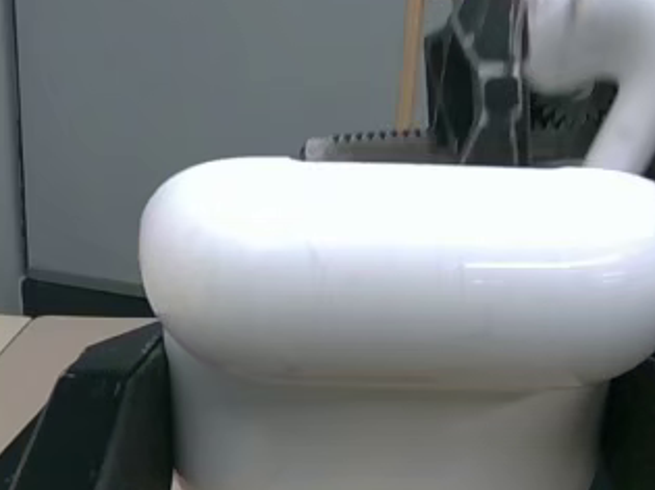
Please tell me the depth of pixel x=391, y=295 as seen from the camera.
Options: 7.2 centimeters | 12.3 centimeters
7.2 centimeters

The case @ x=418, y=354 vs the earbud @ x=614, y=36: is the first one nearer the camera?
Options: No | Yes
Yes

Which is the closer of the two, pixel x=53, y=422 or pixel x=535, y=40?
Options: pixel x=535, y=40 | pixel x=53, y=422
pixel x=53, y=422

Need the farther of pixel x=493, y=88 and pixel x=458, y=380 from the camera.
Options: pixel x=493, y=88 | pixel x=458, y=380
pixel x=493, y=88

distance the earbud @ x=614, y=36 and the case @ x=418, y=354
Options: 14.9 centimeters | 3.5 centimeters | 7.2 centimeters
7.2 centimeters

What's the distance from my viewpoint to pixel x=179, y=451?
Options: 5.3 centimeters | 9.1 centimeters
9.1 centimeters

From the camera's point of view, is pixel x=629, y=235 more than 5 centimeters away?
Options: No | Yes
Yes

